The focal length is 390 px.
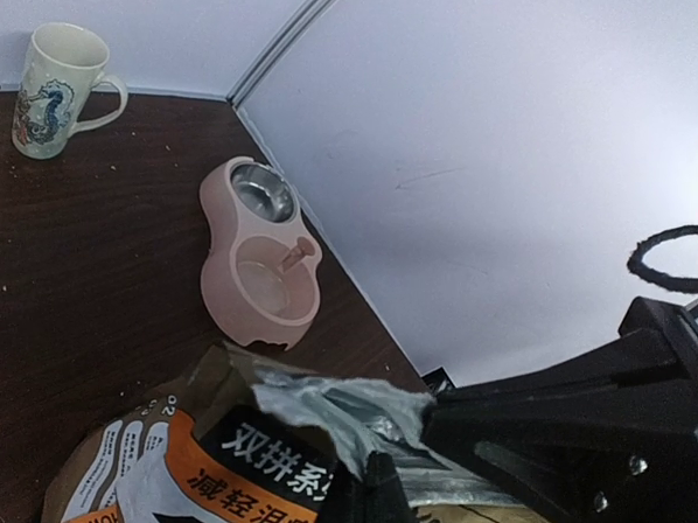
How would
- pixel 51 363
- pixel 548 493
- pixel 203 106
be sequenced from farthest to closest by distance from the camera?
pixel 203 106 → pixel 51 363 → pixel 548 493

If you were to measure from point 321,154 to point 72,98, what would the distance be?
47.7 centimetres

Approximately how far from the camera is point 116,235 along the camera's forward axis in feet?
1.299

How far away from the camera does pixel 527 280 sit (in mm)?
609

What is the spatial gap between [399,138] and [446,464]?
2.025 ft

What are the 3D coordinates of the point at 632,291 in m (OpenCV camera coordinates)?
(0.464, 0.047, 0.526)

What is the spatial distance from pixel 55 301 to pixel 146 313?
100mm

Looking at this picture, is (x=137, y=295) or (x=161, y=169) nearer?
(x=137, y=295)

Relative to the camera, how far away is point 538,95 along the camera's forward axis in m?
0.533

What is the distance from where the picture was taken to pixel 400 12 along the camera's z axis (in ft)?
1.966

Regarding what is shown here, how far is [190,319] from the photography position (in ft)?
1.361

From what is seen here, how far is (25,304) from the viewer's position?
0.276 m

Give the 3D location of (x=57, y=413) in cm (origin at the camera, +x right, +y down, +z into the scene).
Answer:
(-24.7, 12.7, 25.1)

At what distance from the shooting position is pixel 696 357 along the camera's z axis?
0.087m

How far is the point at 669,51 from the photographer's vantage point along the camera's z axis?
1.337 feet

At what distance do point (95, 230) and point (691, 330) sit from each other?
0.496 meters

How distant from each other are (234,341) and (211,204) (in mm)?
196

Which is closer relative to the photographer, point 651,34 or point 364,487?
point 364,487

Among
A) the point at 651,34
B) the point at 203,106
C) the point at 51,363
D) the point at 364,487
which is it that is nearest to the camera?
the point at 364,487

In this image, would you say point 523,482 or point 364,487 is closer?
point 364,487

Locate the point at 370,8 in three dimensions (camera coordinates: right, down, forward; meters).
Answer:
(0.037, -0.467, 0.621)

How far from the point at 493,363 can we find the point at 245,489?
2.096ft

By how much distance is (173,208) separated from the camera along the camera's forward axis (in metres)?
0.485
